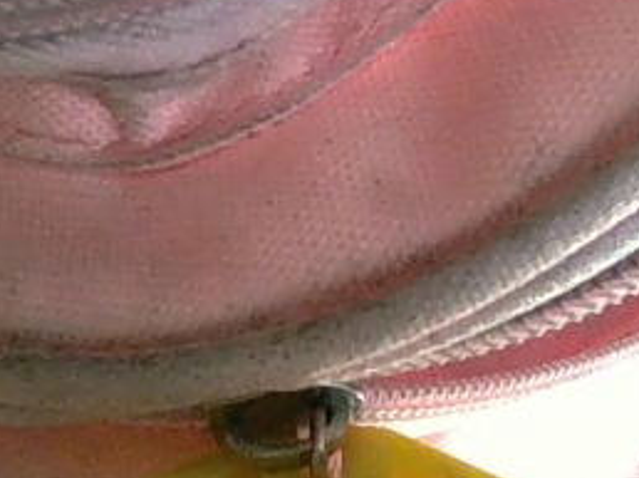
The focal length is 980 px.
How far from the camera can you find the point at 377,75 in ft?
0.281

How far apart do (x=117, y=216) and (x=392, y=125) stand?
2.5cm

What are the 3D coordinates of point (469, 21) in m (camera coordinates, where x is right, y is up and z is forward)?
(0.013, 0.019, 0.085)

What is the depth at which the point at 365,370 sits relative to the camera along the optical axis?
0.283ft

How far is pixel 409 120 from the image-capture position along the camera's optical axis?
0.085m

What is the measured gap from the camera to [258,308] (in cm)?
8.4

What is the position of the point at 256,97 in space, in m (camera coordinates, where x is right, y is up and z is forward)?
(-0.005, 0.012, 0.084)

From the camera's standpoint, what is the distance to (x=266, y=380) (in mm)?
84

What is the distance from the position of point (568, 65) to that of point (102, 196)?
42 millimetres

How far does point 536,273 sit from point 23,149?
1.81 inches

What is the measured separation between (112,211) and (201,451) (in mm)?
26

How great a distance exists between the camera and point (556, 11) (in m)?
0.084

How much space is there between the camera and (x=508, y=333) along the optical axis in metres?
0.089

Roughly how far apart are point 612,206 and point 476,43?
1.8cm

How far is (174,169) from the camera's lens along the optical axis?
0.086 metres

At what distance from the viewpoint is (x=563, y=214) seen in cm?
8.1

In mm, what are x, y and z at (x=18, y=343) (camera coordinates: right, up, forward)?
(-26, -9, 86)
